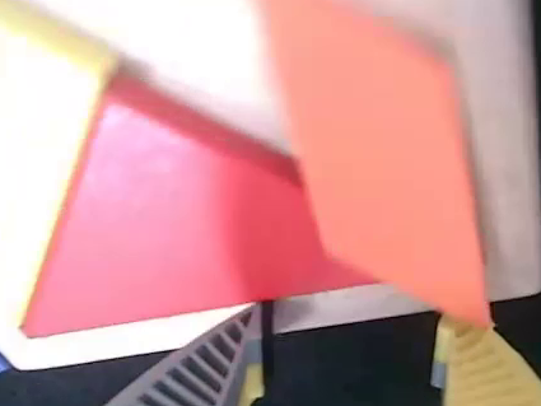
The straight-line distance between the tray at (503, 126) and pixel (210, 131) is 5 centimetres.
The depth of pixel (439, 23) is 9 centimetres.
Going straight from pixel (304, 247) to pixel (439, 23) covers 5 centimetres.
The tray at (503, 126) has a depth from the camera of 9 centimetres.
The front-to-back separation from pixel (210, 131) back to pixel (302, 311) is 2 centimetres.
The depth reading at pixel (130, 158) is 11 centimetres.
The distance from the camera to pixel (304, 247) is 11 centimetres.
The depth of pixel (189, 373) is 10 centimetres.
